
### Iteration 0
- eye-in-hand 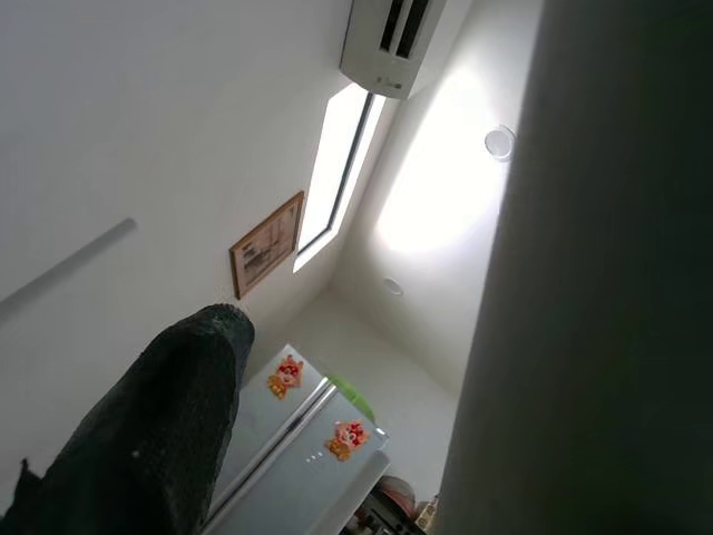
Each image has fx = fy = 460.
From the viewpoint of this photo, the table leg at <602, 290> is 54 millimeters away.
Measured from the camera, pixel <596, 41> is 70 millimeters away.

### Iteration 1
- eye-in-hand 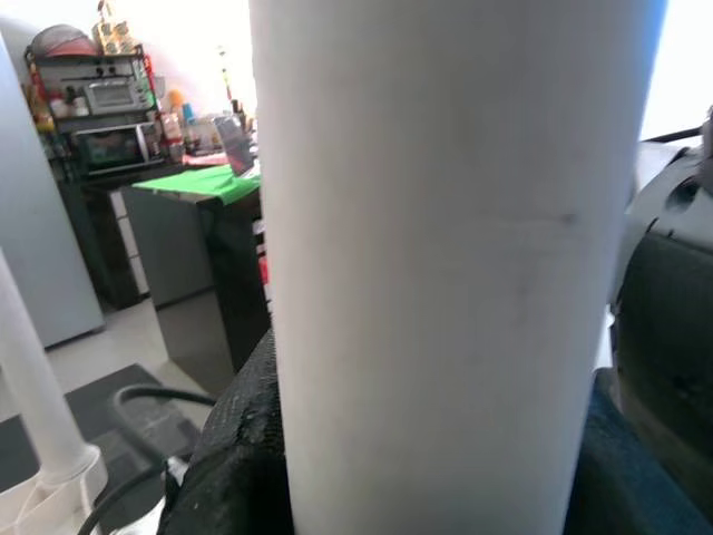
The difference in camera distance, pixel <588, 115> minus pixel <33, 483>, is -433 millimeters.
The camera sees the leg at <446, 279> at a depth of 52 millimeters.
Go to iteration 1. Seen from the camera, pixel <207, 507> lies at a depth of 56 millimeters.
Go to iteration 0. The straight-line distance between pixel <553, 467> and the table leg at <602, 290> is 22 millimeters.
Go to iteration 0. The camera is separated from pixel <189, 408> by 69 millimeters.
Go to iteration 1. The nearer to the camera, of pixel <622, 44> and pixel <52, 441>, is pixel <622, 44>.
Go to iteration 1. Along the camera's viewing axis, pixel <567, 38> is 45 millimeters out.
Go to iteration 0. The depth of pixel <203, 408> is 71 millimeters.
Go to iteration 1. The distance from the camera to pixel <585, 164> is 49 millimeters.
